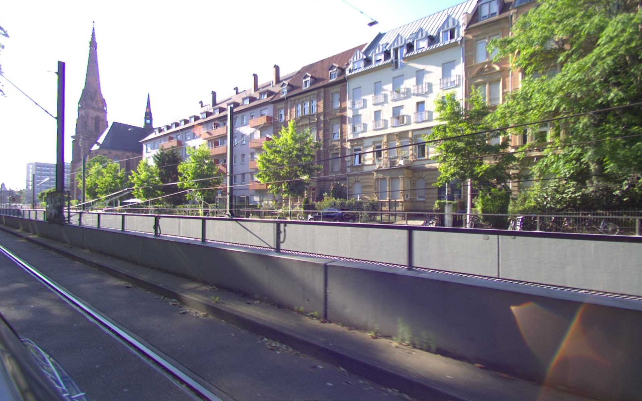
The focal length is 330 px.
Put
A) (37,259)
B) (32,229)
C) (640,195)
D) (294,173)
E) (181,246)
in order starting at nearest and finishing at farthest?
1. (37,259)
2. (32,229)
3. (640,195)
4. (181,246)
5. (294,173)

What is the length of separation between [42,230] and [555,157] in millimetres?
29053

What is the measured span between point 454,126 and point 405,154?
12998mm

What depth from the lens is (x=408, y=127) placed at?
3202 cm

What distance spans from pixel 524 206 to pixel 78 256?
23.9 m

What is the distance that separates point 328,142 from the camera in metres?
38.6

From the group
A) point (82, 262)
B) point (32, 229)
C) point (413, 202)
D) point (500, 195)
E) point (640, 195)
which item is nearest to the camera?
point (82, 262)

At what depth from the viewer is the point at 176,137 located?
210 feet

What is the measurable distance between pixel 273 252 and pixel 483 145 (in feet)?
40.6

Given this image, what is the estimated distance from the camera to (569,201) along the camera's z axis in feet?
64.9

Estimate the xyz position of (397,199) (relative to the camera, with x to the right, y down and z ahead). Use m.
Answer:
(7.47, 0.07, 30.59)

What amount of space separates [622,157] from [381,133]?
19.6 m

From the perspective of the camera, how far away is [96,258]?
8.53 m

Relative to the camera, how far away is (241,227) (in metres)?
18.1

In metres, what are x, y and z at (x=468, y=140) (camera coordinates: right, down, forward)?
(8.05, -2.99, 17.56)

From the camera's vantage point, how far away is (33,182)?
6047cm

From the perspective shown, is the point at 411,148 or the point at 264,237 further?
the point at 411,148

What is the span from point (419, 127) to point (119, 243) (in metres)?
28.4

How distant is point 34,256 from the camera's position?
9.88 meters

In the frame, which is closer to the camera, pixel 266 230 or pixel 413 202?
pixel 266 230

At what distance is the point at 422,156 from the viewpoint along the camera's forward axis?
31.5 meters

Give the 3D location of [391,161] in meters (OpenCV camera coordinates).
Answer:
(7.05, -3.45, 31.09)

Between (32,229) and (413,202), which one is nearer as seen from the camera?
(32,229)
